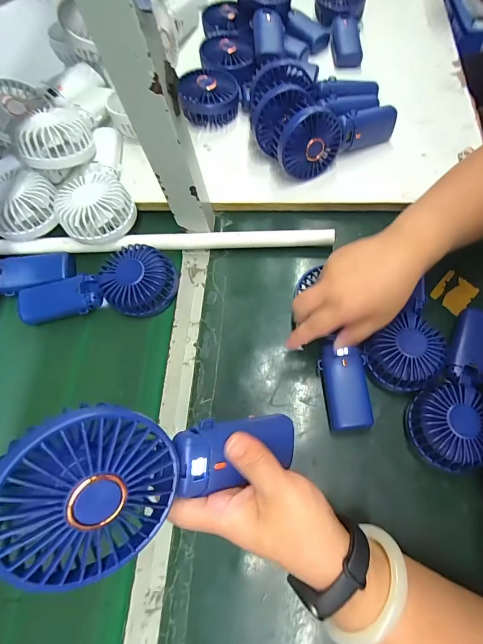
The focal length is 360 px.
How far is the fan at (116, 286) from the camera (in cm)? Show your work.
Endpoints: (18, 293), (178, 282)
Physical size: about 19.5 cm
Size in the image = sqrt((178 - 18)^2 + (293 - 282)^2) = 160 px
Distance = focal length * physical size / size in the image = 360 * 19.5 / 160 = 43.9 cm
